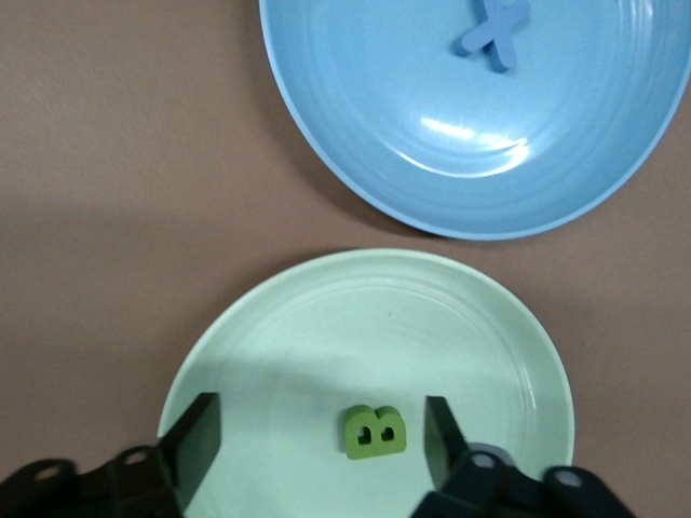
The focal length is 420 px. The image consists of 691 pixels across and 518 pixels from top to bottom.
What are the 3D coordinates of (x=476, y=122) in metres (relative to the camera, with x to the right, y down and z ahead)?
(0.064, -0.070, 0.207)

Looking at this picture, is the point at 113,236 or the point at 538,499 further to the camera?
the point at 113,236

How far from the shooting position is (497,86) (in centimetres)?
20.7

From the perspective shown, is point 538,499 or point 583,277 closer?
point 538,499

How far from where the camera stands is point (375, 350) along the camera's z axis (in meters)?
0.210

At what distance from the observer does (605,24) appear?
0.690 ft

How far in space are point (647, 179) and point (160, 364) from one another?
10.76 inches

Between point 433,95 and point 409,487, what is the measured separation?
7.94 inches

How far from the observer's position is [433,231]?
0.611ft

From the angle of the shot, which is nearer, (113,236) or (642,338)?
(113,236)

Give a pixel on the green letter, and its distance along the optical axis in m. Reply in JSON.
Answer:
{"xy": [375, 430], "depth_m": 0.203}

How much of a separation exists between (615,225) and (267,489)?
23.2 centimetres

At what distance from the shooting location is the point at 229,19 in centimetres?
18.7

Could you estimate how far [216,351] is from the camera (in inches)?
7.41

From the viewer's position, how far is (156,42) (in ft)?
0.603

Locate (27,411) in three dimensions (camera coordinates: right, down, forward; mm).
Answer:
(-150, 69, 194)

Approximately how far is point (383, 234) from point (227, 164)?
8.2 cm

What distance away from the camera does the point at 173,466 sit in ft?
0.380
